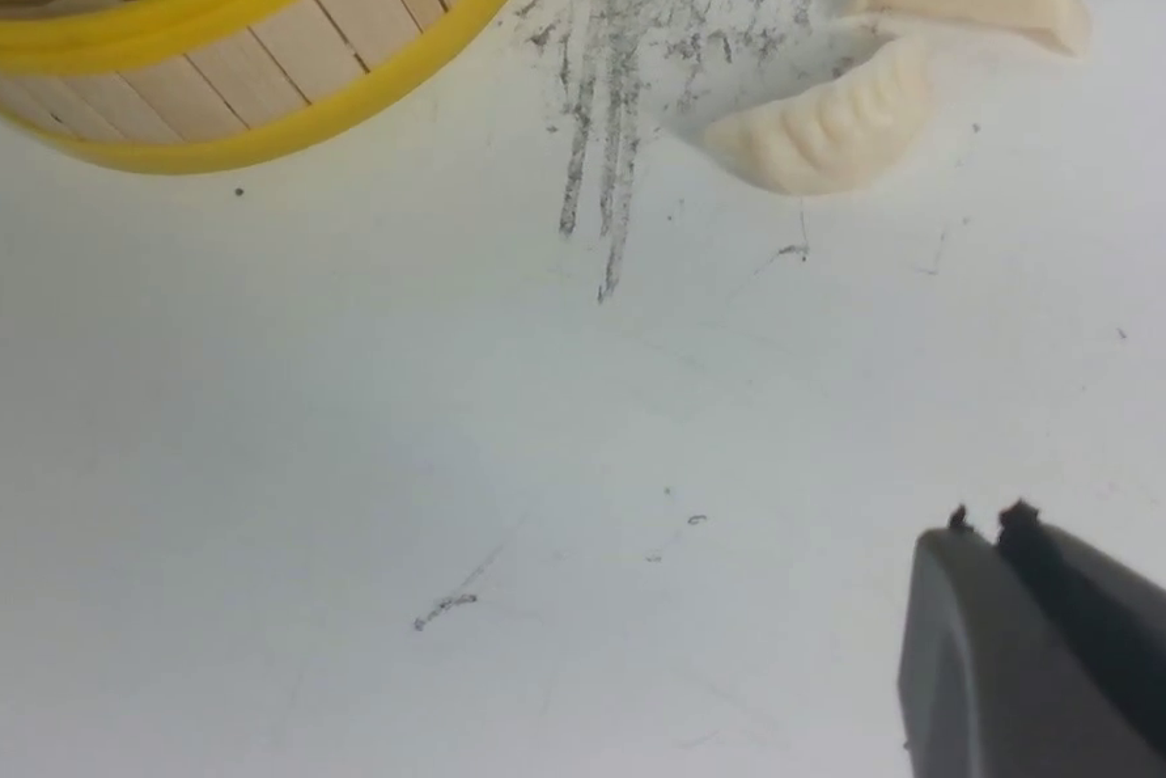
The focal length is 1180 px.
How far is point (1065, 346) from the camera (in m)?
0.265
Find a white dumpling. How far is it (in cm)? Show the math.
Pixel: (818, 140)
Edge pixels: (743, 174), (929, 90)
Span in pixels = sqrt((929 - 743)**2 + (174 - 90)**2) = 204 px
Real span ~ 4.7 cm
Distance from the camera = focal length * real span / span in pixels = 1180 * 4.7 / 204 = 27.2 cm
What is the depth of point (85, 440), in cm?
33.5
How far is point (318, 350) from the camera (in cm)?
32.4
